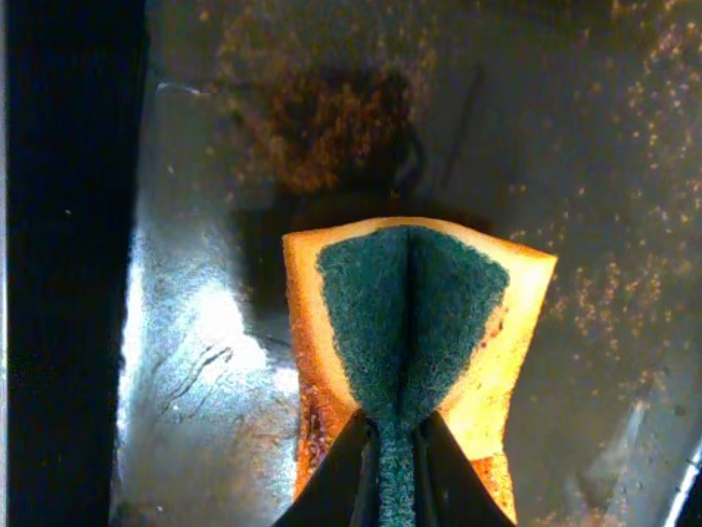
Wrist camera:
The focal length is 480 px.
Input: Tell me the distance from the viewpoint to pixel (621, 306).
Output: Somewhere near 13.0 cm.
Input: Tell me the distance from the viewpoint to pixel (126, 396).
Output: Somewhere near 13.2 cm.
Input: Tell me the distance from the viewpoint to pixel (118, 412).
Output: Somewhere near 13.3 cm.
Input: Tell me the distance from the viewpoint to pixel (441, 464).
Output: Somewhere near 6.9 cm.
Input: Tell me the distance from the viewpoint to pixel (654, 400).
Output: Somewhere near 13.8 cm.
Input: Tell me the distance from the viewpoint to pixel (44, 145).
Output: Somewhere near 8.6 cm.
